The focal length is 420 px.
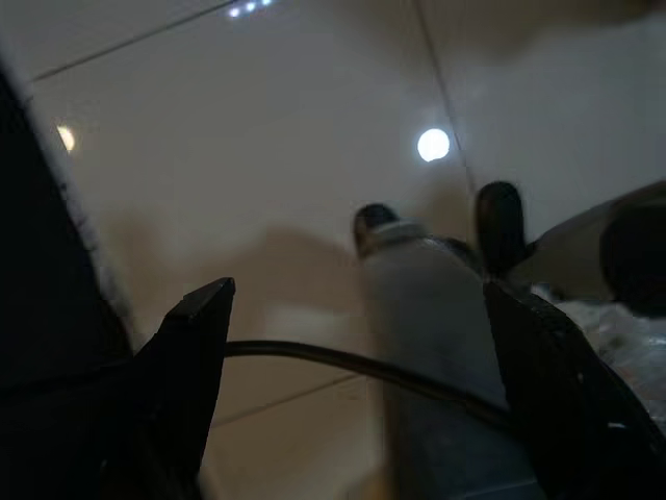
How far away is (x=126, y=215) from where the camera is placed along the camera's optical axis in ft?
1.89

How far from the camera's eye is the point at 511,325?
0.309 ft

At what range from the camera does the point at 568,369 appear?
0.240ft

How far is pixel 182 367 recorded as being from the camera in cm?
7.9

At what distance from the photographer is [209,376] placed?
92 mm

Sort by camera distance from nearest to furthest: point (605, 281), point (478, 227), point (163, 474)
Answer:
point (163, 474)
point (605, 281)
point (478, 227)

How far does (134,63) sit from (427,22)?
15.61 inches

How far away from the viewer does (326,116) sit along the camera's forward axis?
57.6 cm

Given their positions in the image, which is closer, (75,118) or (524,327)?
(524,327)

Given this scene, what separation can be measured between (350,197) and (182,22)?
12.62 inches

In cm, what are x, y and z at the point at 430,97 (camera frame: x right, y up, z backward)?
(13.6, 21.3, -57.8)

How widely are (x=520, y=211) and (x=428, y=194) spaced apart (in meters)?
0.13

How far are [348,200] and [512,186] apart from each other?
21.7cm

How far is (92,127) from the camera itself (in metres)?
0.56

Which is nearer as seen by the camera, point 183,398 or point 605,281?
point 183,398

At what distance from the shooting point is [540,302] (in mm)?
89

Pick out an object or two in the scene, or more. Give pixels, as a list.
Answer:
- shiny pale floor tiles [260,135]

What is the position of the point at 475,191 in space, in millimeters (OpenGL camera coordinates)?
(204, 85, -596)
